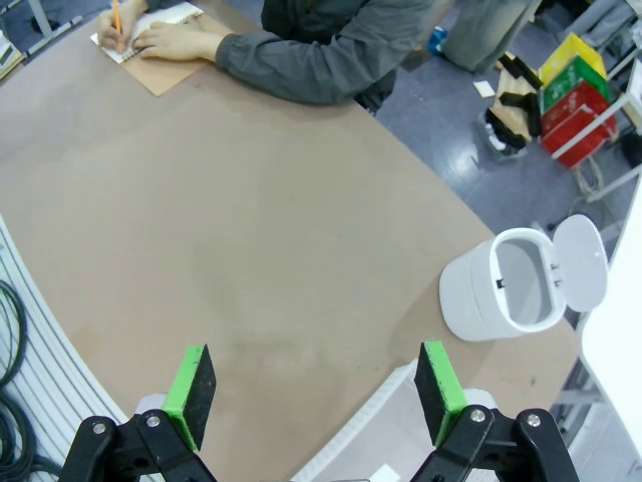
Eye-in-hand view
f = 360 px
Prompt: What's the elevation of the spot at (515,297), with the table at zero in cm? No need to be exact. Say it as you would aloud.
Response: Four centimetres

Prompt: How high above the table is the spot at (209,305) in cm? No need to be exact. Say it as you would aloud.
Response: Zero centimetres

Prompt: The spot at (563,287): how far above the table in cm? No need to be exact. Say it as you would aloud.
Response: Fourteen centimetres

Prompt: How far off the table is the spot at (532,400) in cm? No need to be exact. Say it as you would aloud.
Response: Zero centimetres

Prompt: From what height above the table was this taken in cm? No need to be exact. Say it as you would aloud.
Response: Forty-eight centimetres

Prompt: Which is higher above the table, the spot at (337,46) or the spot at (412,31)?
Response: The spot at (412,31)

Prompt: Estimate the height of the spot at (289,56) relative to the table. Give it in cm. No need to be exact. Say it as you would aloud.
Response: Seven centimetres

